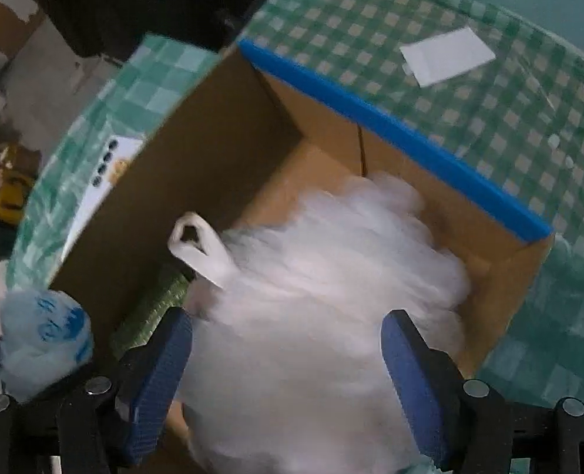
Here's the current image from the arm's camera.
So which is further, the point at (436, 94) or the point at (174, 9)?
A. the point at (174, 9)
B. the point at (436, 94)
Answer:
A.
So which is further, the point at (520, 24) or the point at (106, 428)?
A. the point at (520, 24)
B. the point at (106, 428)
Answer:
A.
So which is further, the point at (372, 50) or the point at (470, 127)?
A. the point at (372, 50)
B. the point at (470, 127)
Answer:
A.
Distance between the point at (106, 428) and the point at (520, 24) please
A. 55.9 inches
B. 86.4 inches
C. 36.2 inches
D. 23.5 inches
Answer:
C.
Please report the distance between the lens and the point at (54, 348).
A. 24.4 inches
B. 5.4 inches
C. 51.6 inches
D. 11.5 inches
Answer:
B.
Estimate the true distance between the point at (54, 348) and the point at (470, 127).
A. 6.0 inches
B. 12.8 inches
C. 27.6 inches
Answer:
C.
